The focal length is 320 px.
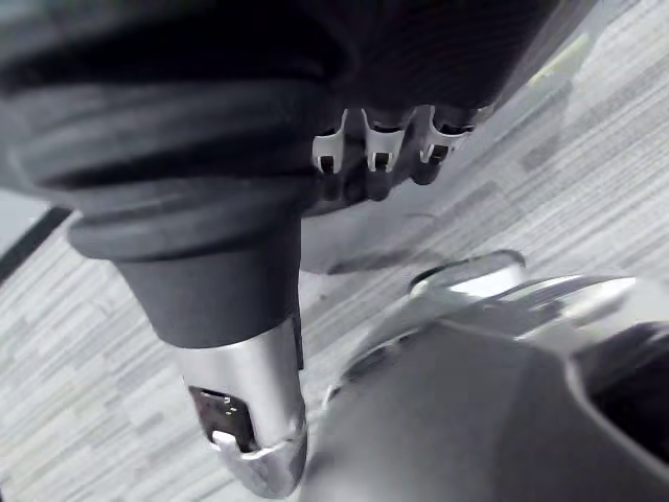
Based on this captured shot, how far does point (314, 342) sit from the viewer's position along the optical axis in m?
0.58

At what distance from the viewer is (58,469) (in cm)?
73.6

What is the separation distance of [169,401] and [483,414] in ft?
2.36

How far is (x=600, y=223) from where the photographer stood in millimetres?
468

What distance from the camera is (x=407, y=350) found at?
14.8 cm

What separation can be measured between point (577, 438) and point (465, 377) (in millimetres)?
39

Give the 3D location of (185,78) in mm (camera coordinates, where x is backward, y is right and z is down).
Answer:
(-42, -19, -25)

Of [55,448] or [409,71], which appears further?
[55,448]

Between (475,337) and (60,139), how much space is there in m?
0.15

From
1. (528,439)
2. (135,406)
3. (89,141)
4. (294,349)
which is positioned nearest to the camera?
(89,141)

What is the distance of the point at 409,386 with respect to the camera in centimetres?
12.7

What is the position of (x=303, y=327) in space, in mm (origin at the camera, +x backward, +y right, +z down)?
(-584, -43, 121)

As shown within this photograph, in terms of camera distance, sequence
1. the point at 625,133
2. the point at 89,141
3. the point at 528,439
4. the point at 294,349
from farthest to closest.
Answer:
the point at 625,133
the point at 528,439
the point at 294,349
the point at 89,141

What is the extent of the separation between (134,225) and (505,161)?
58.1 centimetres

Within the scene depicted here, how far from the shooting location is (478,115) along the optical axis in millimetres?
113

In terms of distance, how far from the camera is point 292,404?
70 mm

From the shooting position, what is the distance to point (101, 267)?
745 millimetres

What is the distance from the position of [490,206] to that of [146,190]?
55.2 cm

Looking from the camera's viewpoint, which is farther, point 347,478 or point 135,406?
point 135,406

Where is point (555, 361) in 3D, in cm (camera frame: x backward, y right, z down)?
(-11.2, 8.2, 3.5)

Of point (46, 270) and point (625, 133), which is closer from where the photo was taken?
point (625, 133)

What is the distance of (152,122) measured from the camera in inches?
1.70

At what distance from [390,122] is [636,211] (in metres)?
0.55
